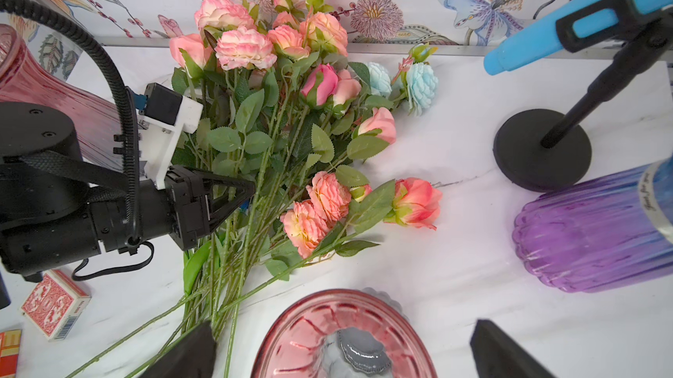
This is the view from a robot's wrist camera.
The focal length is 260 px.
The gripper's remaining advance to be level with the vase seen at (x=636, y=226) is 9.8cm.
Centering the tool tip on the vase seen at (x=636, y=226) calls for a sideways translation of 21.1cm to the right.
